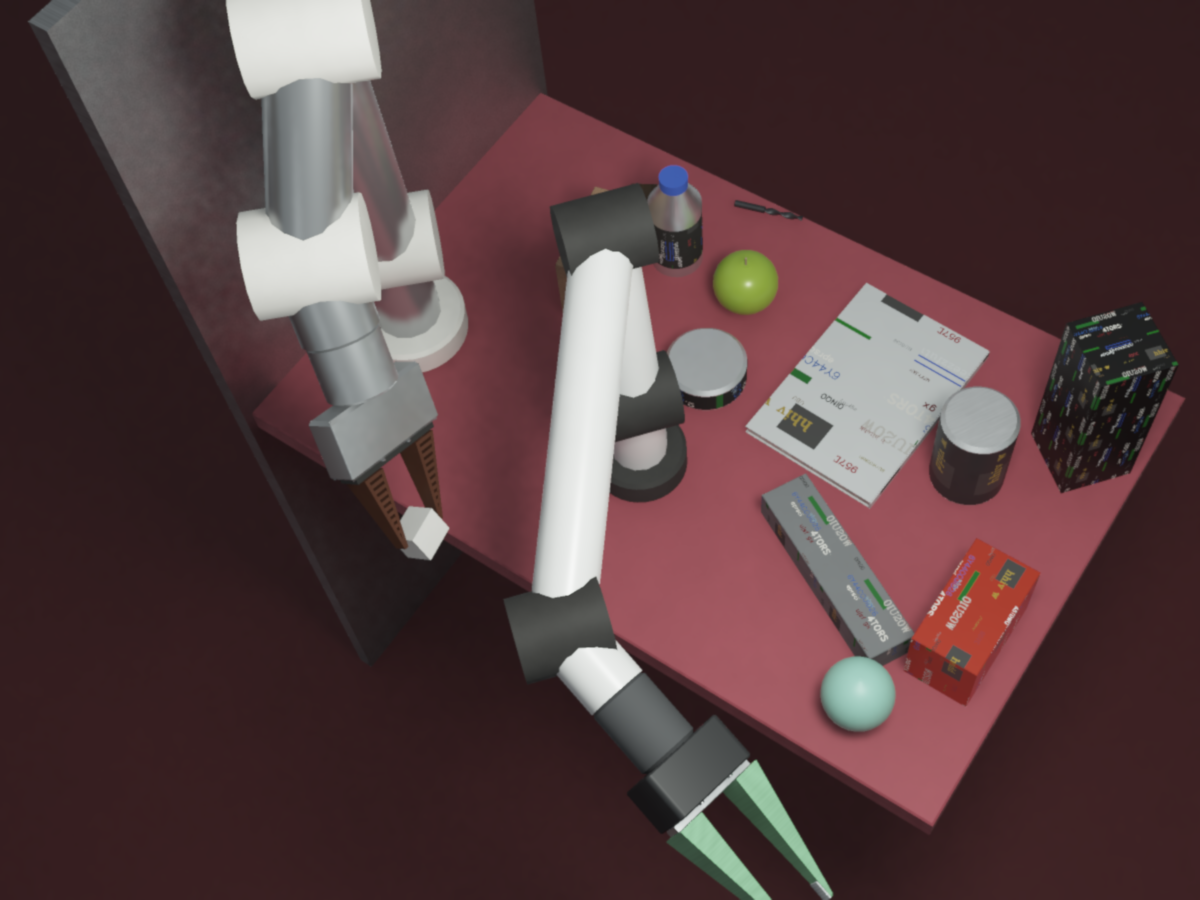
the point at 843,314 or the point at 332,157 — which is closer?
the point at 332,157

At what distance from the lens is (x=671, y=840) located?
125.7 centimetres

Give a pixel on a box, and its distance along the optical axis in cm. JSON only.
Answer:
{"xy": [836, 571], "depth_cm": 148.2}

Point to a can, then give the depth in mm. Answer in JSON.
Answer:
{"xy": [973, 445], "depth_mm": 1458}

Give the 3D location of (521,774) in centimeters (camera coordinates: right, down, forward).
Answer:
(-10.7, 44.4, 214.9)

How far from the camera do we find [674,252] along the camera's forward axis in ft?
5.50

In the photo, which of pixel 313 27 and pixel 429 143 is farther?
pixel 429 143

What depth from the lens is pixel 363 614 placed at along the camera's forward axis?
84.19 inches

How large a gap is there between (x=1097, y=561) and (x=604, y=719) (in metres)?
1.21

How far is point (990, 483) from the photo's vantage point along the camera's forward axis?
1.51 m

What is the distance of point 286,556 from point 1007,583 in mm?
1248

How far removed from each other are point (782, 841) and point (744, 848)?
2.744ft

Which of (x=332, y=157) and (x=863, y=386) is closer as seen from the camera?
(x=332, y=157)

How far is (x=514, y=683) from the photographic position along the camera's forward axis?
2.22 m

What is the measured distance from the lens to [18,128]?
282.6cm

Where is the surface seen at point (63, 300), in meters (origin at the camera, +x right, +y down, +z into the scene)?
(-0.896, -0.250, 2.620)

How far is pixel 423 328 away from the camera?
5.419ft

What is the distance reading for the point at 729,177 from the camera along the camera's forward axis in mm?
2651

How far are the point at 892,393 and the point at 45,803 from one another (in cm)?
132.9
